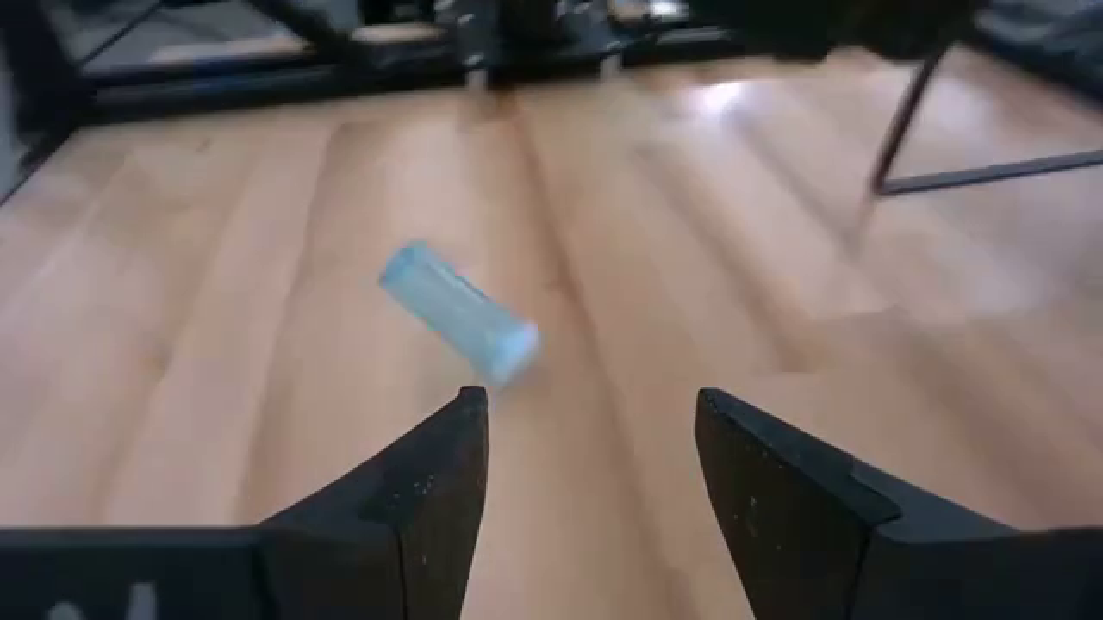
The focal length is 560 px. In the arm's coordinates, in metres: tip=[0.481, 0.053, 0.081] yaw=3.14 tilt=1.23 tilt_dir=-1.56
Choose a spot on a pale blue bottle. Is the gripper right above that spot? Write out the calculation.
Pale blue bottle: at (495, 338)
Where the gripper would land: (599, 598)
Gap right in the image ≈ -0.035 m
Gap up in the image ≈ 0.094 m
Image right, in the arm's axes = (cos(yaw), sin(yaw)) = (cos(3.14), sin(3.14)) = (-1.000, 0.002)
Image up, in the arm's axes = (-sin(yaw), cos(yaw)) = (-0.002, -1.000)
Move = gap right × image right + gap up × image up = -0.035 × (-1.000, 0.002) + 0.094 × (-0.002, -1.000) = (0.035, -0.094) m
Target = tip + move = (0.481, 0.053) + (0.035, -0.094) = (0.516, -0.041) m
Length of the move = √(0.035² + (-0.094)²) = 0.100 m
Lined up (within 0.02 m)? 0.100 ≥ 0.02, so no
